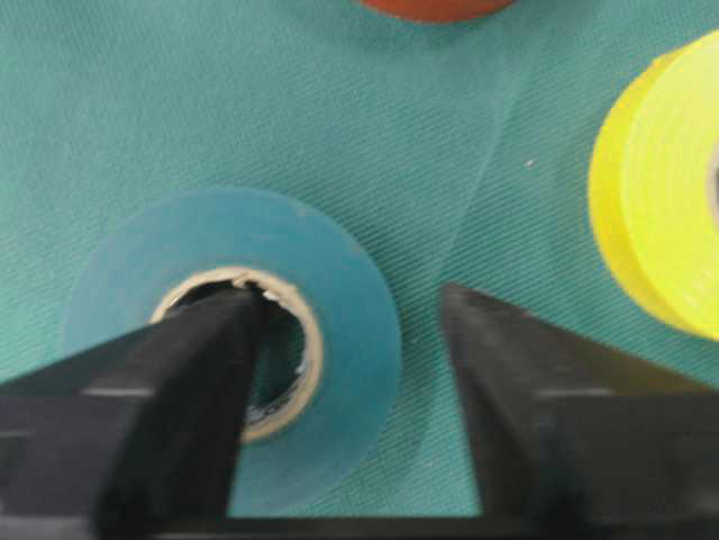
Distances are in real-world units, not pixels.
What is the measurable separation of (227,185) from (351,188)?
1.14 inches

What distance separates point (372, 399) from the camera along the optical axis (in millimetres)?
159

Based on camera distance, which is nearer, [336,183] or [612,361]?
[612,361]

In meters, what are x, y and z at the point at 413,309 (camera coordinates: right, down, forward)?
(0.014, 0.007, 0.176)

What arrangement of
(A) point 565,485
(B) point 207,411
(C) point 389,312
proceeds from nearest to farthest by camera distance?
1. (A) point 565,485
2. (B) point 207,411
3. (C) point 389,312

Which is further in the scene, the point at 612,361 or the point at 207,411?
the point at 207,411

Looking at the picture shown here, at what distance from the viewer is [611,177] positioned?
0.17 meters

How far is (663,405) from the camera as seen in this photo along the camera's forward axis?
8.5 centimetres

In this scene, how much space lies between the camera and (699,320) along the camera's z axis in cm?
16.3

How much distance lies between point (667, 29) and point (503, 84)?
43mm

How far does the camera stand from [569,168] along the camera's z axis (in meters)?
0.18

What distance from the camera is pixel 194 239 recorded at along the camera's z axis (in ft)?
0.50

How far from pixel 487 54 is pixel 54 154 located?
0.10 metres

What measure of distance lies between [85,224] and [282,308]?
0.05 meters

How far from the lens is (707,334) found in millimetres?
165

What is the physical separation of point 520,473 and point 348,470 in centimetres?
5.6

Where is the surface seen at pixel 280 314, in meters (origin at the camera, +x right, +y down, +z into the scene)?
(-0.017, 0.008, 0.170)

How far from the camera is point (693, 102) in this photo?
160mm

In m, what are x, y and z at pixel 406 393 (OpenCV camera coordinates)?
(0.012, 0.027, 0.177)

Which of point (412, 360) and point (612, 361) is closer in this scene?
point (612, 361)

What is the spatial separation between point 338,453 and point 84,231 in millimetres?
77

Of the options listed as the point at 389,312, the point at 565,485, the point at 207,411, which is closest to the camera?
the point at 565,485

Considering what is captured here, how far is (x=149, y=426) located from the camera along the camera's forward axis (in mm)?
90
